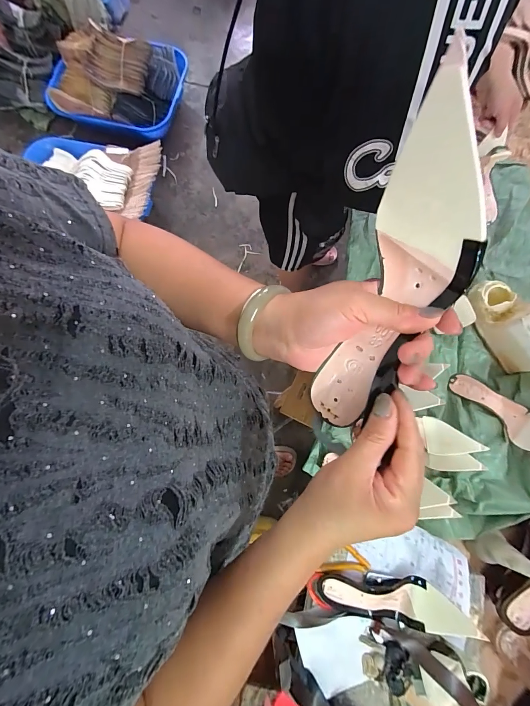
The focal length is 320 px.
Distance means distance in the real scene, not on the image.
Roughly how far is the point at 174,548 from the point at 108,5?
278.1cm

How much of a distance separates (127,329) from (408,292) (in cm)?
20.0

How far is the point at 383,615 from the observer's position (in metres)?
0.534

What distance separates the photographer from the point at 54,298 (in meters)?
0.173

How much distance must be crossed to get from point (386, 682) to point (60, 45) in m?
2.495

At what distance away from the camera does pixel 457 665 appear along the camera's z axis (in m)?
0.490

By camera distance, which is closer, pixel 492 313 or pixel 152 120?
pixel 492 313

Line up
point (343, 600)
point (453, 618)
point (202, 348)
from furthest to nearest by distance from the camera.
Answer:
point (343, 600)
point (453, 618)
point (202, 348)

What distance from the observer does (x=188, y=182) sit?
1614mm

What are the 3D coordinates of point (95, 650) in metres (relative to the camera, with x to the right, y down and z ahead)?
(-0.072, 0.128, 0.146)

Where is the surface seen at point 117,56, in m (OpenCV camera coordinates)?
(-0.643, -1.313, 1.413)

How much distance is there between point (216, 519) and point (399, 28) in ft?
1.800

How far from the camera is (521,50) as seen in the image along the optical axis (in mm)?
721

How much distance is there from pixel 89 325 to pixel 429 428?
25.21 inches

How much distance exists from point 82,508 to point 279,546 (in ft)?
0.501

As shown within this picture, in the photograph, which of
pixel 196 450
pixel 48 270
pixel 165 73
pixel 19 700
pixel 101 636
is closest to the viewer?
pixel 19 700

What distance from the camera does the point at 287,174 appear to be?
0.596 meters

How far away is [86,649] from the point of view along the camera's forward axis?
5.67 inches

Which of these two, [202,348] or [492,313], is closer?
[202,348]

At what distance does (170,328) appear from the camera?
22.6 centimetres

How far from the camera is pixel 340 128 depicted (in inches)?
19.68

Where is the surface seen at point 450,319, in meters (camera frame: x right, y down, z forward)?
(0.133, -0.024, 0.216)

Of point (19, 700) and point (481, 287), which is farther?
point (481, 287)
